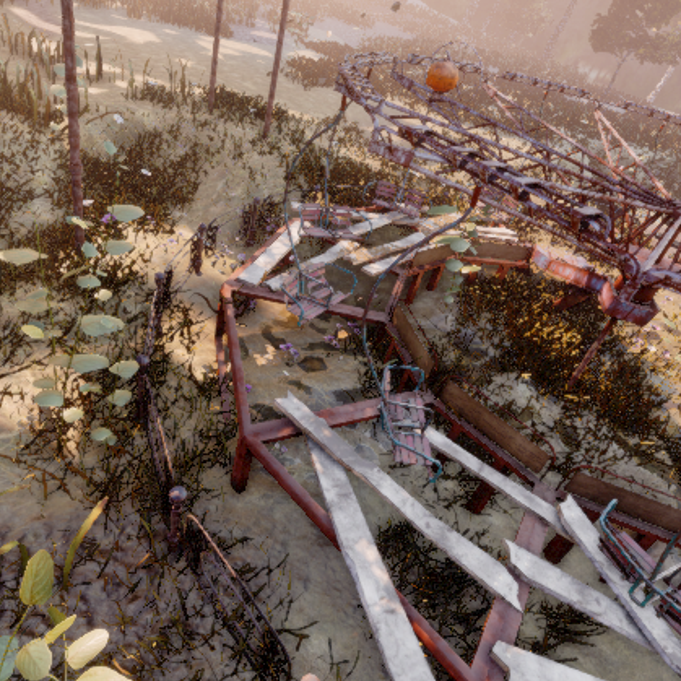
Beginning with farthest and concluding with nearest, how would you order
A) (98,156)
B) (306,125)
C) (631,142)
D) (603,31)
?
1. (603,31)
2. (631,142)
3. (306,125)
4. (98,156)

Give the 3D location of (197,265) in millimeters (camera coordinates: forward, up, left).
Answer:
(9767, 1423, 2743)

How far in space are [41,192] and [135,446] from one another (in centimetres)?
716

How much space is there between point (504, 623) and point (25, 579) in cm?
413

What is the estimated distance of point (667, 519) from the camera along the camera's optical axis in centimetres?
600

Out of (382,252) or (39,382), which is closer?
(39,382)

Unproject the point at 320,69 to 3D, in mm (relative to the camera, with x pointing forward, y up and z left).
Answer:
(23472, 12247, 939)

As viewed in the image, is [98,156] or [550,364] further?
[98,156]

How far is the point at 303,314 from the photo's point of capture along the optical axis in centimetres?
637

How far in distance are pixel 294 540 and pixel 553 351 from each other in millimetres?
6321

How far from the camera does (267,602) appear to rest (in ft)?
16.8

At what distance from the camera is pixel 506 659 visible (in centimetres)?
438

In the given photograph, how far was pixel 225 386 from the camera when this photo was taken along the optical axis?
7639 mm

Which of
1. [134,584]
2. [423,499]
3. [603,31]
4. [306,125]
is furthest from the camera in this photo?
[603,31]

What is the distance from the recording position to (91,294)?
8613 millimetres

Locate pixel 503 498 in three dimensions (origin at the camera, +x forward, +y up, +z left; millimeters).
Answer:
(7605, -2265, -2313)

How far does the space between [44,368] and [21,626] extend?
12.3 ft

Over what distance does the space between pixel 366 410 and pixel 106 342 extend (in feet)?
14.3

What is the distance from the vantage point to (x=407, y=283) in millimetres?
11132

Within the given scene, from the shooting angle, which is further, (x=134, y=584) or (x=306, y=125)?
(x=306, y=125)

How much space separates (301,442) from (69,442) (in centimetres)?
297

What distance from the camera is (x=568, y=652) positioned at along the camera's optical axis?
5.96m

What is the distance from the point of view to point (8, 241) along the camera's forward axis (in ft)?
29.3
